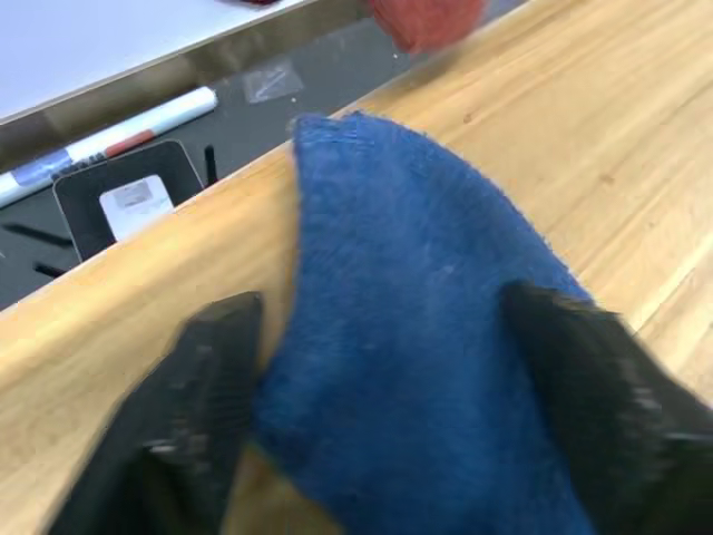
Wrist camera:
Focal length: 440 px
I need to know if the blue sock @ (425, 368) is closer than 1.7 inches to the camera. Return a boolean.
False
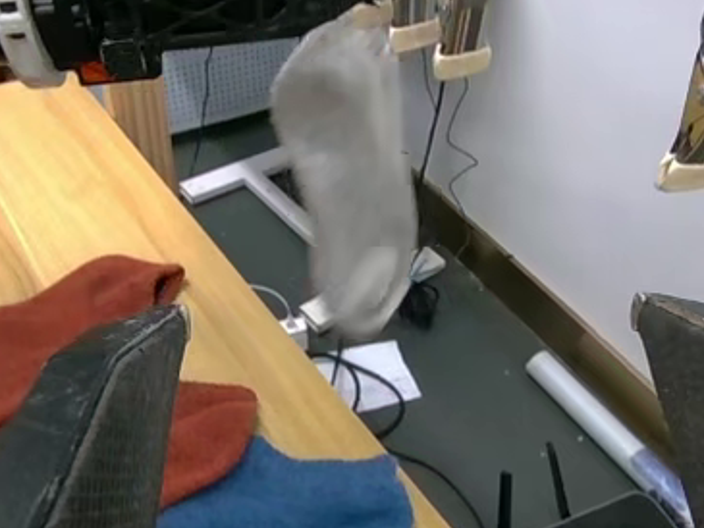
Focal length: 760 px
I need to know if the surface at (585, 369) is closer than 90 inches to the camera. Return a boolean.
True
